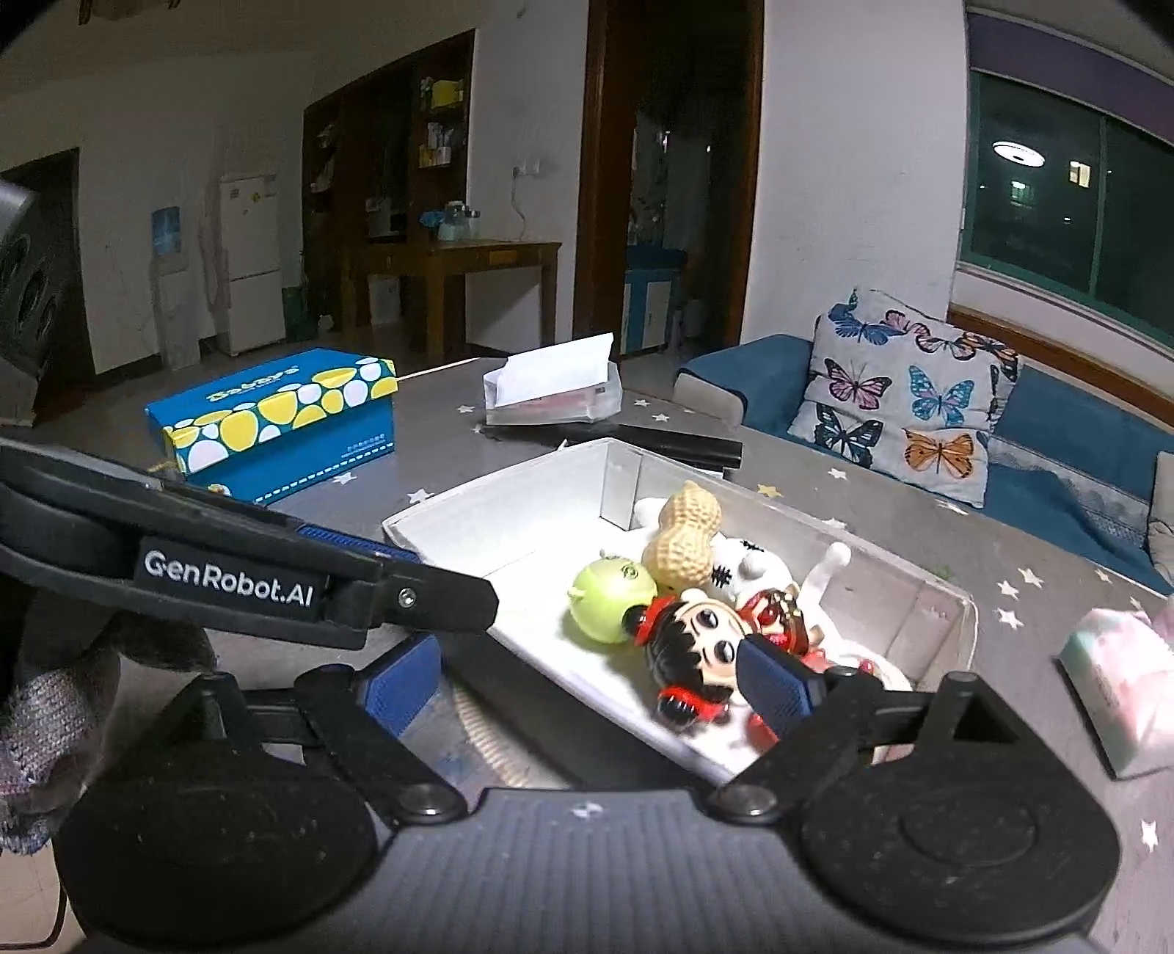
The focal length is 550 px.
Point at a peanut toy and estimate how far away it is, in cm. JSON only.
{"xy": [679, 558], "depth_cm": 28.7}
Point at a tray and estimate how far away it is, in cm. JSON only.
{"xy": [527, 525], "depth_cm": 35.9}
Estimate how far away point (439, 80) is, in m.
2.31
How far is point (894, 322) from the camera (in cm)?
136.5
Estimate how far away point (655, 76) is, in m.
2.59
